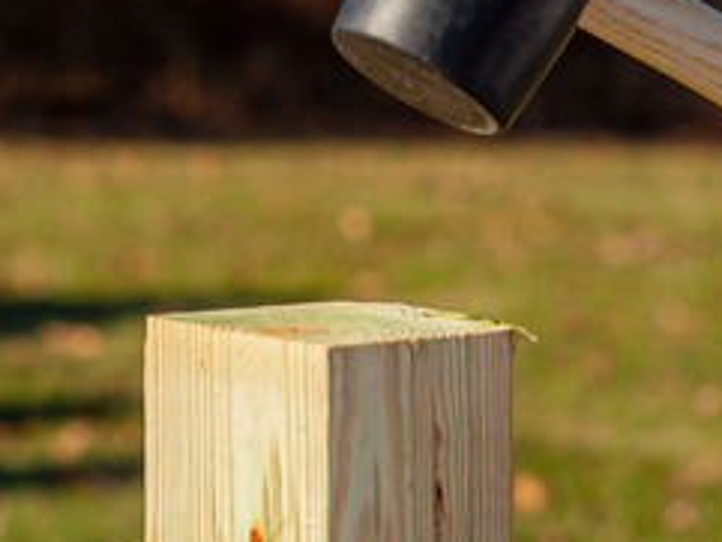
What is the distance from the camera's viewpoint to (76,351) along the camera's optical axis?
8817 mm

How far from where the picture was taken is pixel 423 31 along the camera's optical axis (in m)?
1.98

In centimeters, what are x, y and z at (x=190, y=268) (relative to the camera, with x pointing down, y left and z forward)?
(-1, 81, 1099)

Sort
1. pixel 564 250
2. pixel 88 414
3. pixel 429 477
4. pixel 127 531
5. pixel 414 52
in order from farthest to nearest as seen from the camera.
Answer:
pixel 564 250, pixel 88 414, pixel 127 531, pixel 414 52, pixel 429 477

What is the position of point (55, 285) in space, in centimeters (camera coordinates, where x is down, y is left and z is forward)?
(7, 135, 1030)

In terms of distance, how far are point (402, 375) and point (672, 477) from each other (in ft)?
18.9

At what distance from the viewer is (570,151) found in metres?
18.4

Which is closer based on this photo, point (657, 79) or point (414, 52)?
point (414, 52)

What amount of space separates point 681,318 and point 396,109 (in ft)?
34.4

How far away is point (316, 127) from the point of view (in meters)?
19.1

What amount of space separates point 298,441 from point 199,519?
0.42ft

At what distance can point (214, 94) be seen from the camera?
19.2m

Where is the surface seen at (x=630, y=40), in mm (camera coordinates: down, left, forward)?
(-209, -244, 2039)

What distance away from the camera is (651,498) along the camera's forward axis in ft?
23.0

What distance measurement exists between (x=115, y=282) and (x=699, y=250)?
3294mm

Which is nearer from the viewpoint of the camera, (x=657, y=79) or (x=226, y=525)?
(x=226, y=525)

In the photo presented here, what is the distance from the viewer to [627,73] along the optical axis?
2077cm

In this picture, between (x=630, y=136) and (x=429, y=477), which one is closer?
(x=429, y=477)

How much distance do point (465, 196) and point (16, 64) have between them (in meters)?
5.84

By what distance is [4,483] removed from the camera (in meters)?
7.00

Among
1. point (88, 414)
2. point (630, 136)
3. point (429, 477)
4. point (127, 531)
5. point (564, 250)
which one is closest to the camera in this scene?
point (429, 477)

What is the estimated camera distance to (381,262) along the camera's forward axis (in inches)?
446

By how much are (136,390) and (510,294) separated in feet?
8.60
